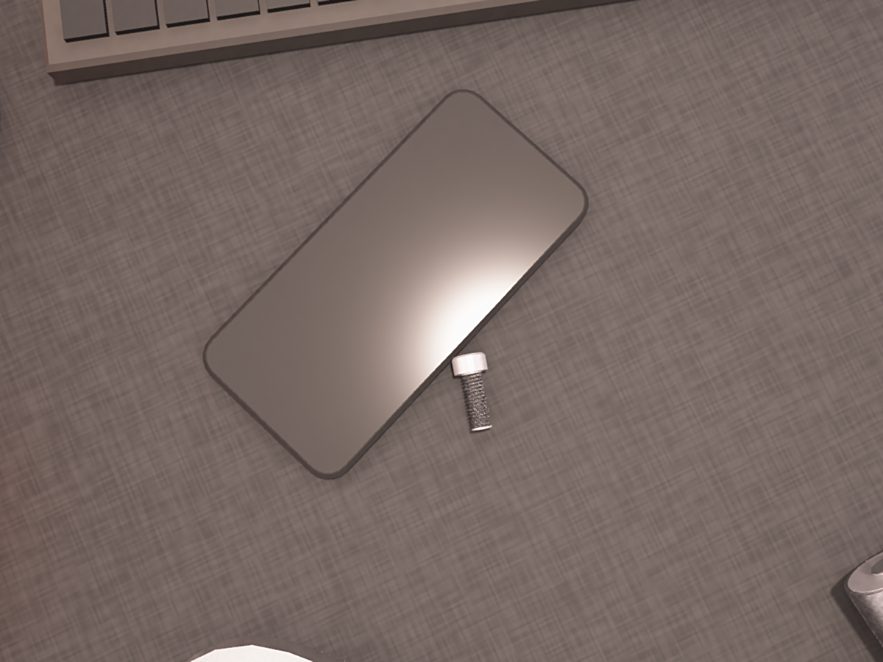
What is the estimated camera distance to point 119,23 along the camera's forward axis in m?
0.317

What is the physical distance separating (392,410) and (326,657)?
0.090m

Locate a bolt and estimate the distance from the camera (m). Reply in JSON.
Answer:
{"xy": [471, 374], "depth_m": 0.309}

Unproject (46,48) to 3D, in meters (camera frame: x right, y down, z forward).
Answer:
(-0.148, -0.106, 0.320)

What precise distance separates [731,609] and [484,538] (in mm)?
92

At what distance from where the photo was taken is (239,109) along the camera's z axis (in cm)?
33.1

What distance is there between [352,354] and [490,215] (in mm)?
72

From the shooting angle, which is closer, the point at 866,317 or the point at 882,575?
the point at 882,575

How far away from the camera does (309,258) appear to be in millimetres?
315

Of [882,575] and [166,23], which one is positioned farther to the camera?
[166,23]

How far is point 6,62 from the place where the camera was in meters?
0.334

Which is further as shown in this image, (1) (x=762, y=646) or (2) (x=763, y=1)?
(2) (x=763, y=1)

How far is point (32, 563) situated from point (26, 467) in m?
0.035

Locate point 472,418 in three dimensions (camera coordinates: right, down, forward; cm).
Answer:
(1.1, 3.2, 30.9)

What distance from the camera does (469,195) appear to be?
1.044 ft

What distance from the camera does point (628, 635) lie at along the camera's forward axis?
307 millimetres

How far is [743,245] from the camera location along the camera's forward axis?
324mm

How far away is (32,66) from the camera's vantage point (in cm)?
33.3
